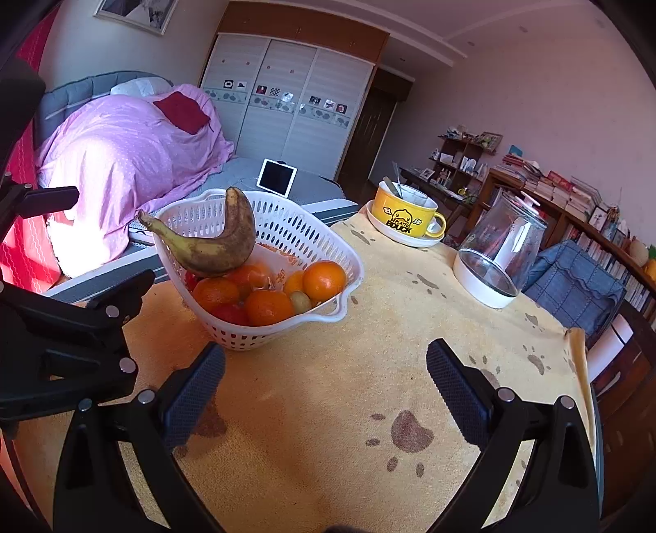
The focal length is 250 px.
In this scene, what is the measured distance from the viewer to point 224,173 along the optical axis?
1.656 metres

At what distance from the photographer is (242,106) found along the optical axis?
2.906 metres

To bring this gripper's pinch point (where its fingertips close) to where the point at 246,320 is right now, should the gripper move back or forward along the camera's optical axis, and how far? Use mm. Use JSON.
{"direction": "forward", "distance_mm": 45}

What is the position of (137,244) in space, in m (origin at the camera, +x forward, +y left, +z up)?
(0.837, 0.786, 0.110)

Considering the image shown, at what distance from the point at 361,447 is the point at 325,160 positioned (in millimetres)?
3694

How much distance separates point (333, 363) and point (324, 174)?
3.630m

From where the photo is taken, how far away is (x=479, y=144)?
189.4 centimetres

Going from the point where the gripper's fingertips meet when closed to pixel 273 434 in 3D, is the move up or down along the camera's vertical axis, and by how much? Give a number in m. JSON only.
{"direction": "down", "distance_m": 0.077}

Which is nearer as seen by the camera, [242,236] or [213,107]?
[242,236]

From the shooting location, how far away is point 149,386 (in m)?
0.136

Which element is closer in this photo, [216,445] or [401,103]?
[216,445]

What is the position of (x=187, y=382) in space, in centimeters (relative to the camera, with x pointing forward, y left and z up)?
(7.1, 4.7, -3.8)

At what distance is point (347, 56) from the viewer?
2.576 meters

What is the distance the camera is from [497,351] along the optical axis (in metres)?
0.287

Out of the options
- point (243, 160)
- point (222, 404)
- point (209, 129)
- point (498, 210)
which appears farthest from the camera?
point (243, 160)

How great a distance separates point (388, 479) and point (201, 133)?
199.7 centimetres

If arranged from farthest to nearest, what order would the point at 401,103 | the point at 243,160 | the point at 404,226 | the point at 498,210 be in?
the point at 401,103
the point at 243,160
the point at 404,226
the point at 498,210

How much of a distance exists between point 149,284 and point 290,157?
3.655 metres

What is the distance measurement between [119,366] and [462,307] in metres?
0.405

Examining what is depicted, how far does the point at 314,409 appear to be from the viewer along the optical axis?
174mm

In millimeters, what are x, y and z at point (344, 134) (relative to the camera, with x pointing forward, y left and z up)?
(3232, -271, 1942)

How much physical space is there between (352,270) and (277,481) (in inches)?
7.50

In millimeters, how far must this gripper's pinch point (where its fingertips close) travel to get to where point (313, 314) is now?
38

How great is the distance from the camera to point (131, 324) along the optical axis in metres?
0.166

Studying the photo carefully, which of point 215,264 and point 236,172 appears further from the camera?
point 236,172

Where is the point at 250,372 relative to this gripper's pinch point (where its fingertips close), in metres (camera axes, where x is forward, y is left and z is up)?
(0.053, 0.060, -0.044)

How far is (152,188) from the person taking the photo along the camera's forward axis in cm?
91.3
